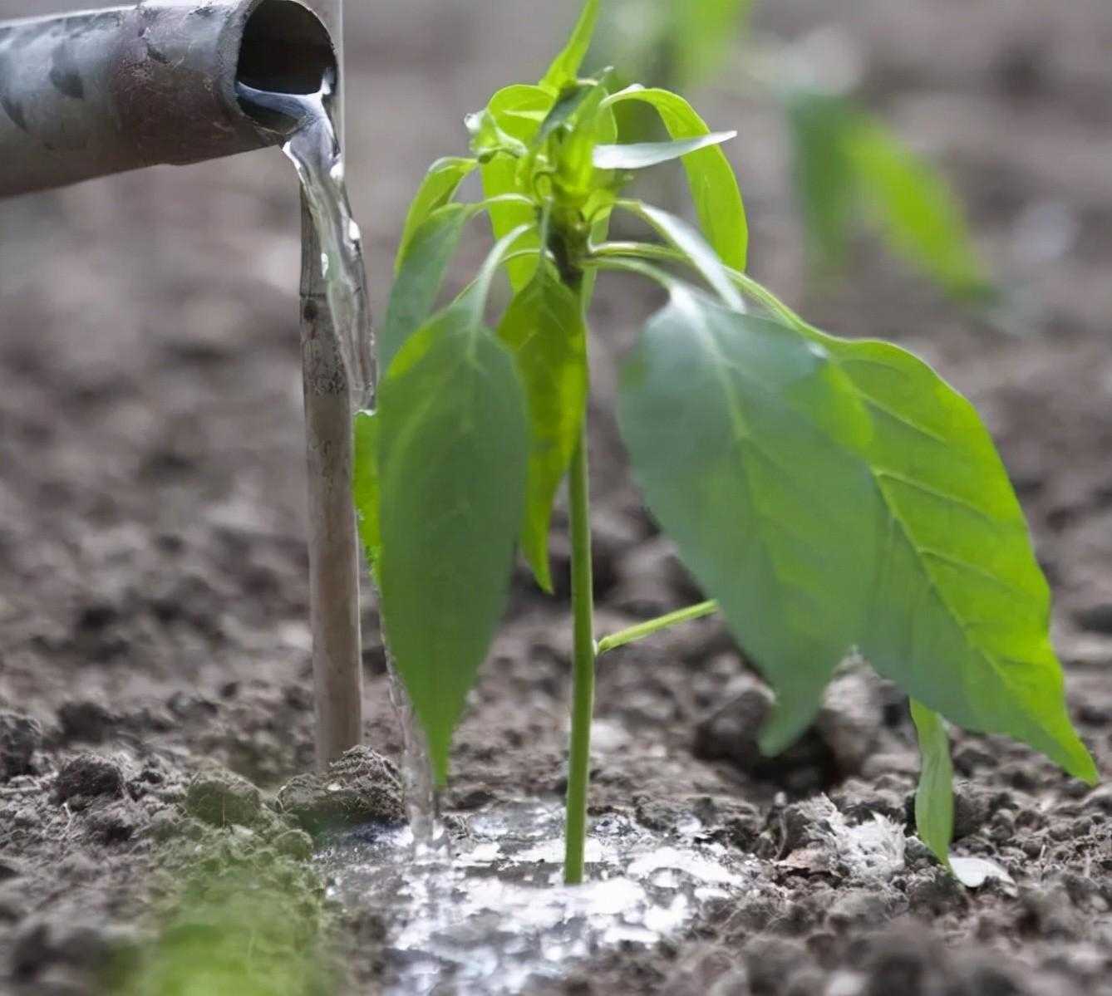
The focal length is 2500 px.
How far apart, point to point, are the water stream at (356, 355) and the plant stem at (581, 668)?
(A) 4.9 cm
(B) 8.2 cm
(C) 13.7 cm
Answer: (B)
How far does the dirt clod at (345, 794) extend at its longest?
(A) 1.6 cm
(B) 2.7 cm
Answer: (B)
Need the water stream at (356, 355)'s length.
(A) 15.6 cm
(B) 25.8 cm
(C) 9.4 cm
(D) 5.7 cm
Answer: (A)
Give me the width of the plant stem at (581, 668), please. Report lengths in cm.
Answer: 0.4 cm
